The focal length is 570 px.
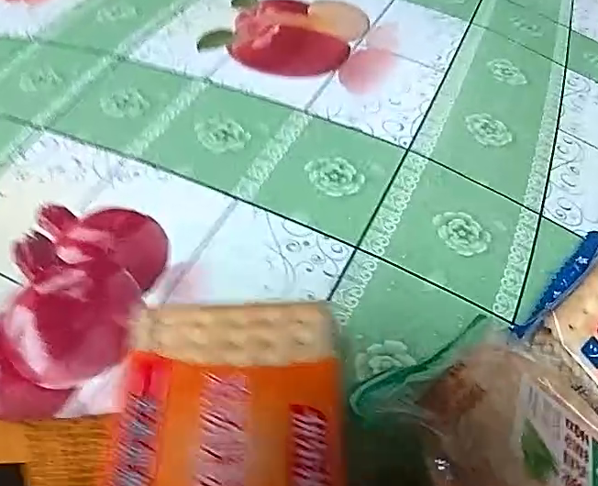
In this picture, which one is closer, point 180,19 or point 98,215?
point 98,215

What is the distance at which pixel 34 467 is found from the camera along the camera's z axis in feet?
0.37

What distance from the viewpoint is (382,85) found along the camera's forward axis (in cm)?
25.7

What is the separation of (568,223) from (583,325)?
6.7 cm

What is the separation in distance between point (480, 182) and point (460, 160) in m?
0.01

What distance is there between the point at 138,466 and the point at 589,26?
0.39 meters

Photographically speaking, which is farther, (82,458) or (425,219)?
(425,219)

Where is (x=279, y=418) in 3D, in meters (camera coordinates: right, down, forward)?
(-0.004, 0.039, 0.123)

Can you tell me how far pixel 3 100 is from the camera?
0.24 metres

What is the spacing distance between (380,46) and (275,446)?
223 mm

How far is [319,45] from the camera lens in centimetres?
27.4

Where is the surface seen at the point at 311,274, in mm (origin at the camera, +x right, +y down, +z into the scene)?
(4, 10, 189)

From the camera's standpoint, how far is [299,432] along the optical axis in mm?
120

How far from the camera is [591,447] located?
129mm

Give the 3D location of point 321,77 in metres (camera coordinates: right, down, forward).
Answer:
(0.012, -0.077, 0.257)

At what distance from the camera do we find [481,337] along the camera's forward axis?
181 millimetres

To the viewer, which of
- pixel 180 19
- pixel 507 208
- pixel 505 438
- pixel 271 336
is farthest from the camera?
pixel 180 19

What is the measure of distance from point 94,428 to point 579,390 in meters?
0.14

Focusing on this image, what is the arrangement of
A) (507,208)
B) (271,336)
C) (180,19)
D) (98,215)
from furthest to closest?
(180,19) → (507,208) → (98,215) → (271,336)

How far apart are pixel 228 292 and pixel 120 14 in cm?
19.3

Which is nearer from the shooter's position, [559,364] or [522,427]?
[522,427]

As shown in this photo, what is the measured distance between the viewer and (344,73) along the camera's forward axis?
0.26 metres

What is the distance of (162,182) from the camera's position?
0.21m
